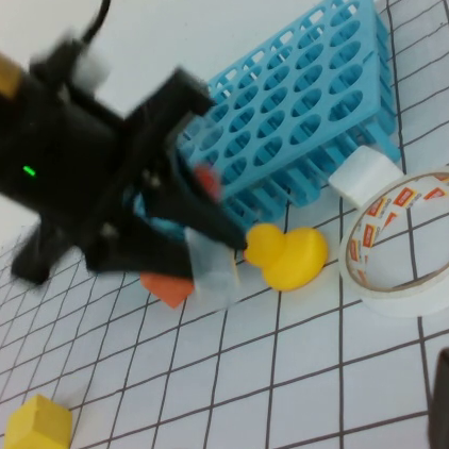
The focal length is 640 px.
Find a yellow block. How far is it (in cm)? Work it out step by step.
Position in the image: (37, 428)
Edge pixels: (6, 425), (71, 434)
Span in pixels = √((71 − 6)² + (434 − 425)²) = 66 px
Physical span ≈ 4.7 cm
Distance from the camera = focal length × physical span / span in pixels = 640 × 4.7 / 66 = 45.6 cm
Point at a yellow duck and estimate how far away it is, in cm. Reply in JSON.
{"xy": [288, 254], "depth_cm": 40.7}
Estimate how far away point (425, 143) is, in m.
0.424
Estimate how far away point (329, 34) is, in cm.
49.7
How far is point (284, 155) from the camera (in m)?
0.435
